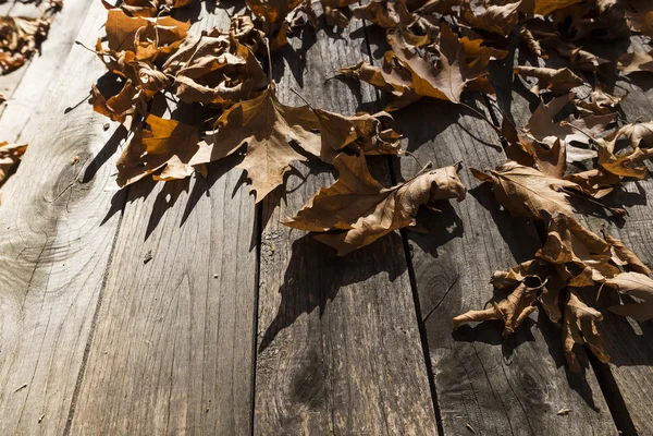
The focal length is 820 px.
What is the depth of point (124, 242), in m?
0.69
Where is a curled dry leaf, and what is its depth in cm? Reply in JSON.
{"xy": [369, 204], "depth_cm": 66.5}
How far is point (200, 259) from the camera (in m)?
0.67
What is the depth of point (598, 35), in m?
0.87
